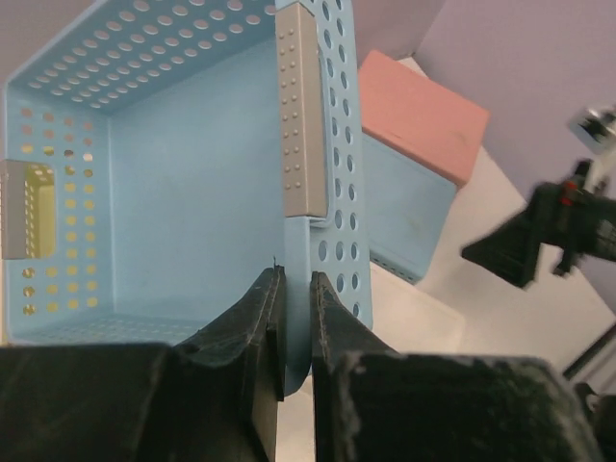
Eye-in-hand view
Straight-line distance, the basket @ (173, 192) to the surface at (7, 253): 14.2 cm.
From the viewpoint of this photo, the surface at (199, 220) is 26.5 cm away.
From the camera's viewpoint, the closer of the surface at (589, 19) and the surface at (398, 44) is the surface at (589, 19).
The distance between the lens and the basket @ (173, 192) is 28.5 cm.
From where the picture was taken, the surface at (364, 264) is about 19.0 cm away.
